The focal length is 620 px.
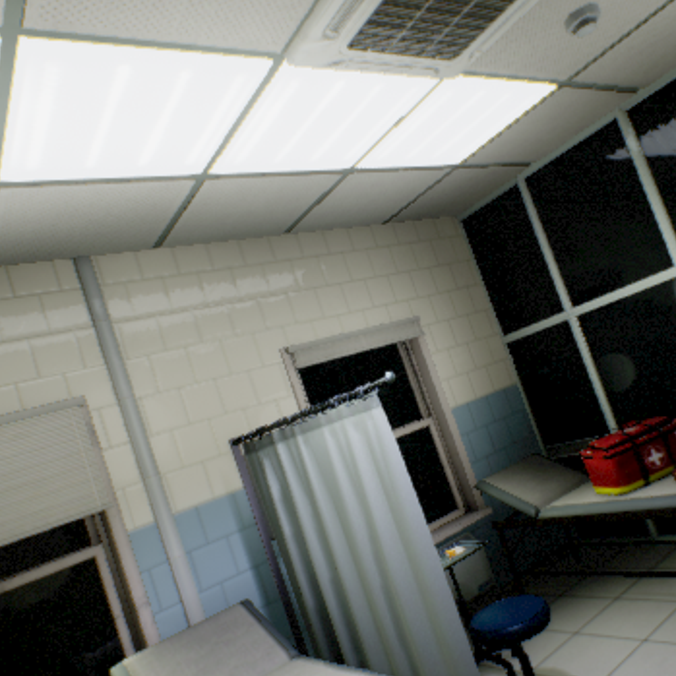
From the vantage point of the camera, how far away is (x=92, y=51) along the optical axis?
2.27 meters

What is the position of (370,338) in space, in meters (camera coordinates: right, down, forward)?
(0.28, 0.01, 4.90)

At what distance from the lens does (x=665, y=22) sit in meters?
3.40

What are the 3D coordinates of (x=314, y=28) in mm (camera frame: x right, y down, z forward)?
(-78, -1191, 2453)

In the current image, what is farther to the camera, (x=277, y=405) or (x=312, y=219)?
(x=312, y=219)

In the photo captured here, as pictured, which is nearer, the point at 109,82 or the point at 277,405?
the point at 109,82

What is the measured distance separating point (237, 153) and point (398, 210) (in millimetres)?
2075

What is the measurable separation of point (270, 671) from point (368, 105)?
2955 mm

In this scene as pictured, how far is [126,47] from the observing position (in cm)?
232

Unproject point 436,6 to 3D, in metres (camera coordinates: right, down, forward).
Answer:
(0.41, -1.32, 2.50)

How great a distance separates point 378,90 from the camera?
3145 millimetres

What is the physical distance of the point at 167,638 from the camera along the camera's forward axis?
11.1 feet

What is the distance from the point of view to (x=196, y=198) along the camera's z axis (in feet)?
12.1

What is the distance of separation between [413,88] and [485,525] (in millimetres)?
3460

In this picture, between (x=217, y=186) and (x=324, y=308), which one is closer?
(x=217, y=186)

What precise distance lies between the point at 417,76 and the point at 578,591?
149 inches

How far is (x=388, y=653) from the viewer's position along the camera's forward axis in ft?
9.72

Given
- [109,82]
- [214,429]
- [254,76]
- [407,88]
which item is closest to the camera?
[109,82]

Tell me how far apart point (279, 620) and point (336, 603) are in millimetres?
909

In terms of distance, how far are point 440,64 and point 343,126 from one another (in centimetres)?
66

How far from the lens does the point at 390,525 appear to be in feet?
9.05

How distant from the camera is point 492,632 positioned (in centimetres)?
297

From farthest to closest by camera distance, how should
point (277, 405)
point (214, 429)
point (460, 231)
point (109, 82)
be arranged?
point (460, 231) > point (277, 405) > point (214, 429) > point (109, 82)
